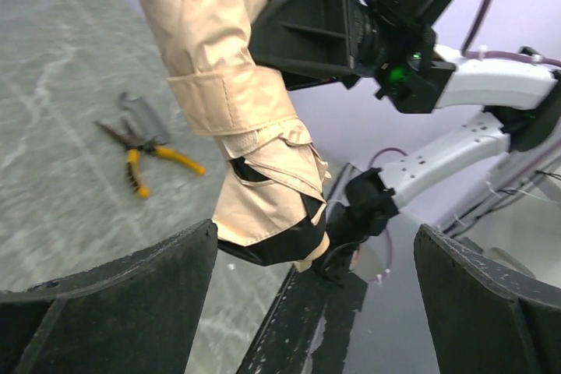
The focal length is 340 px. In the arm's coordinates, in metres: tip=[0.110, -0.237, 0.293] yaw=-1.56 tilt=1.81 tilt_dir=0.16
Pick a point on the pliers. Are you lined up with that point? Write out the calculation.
Pliers: pixel (136, 146)
Going straight down, the gripper lands: below the image
Gap right in the image ≈ -0.163 m
Gap up in the image ≈ 0.318 m
Image right, in the arm's axes = (cos(yaw), sin(yaw)) = (cos(-1.56), sin(-1.56)) = (0.011, -1.000)
Image up, in the arm's axes = (-sin(yaw), cos(yaw)) = (1.000, 0.011)
Move = gap right × image right + gap up × image up = -0.163 × (0.011, -1.000) + 0.318 × (1.000, 0.011) = (0.316, 0.166) m
New position = tip + move = (0.110, -0.237) + (0.316, 0.166) = (0.426, -0.071) m
Distance to move = √(0.316² + 0.166²) = 0.357 m
Lined up (within 0.02 m)? 0.357 ≥ 0.02, so no
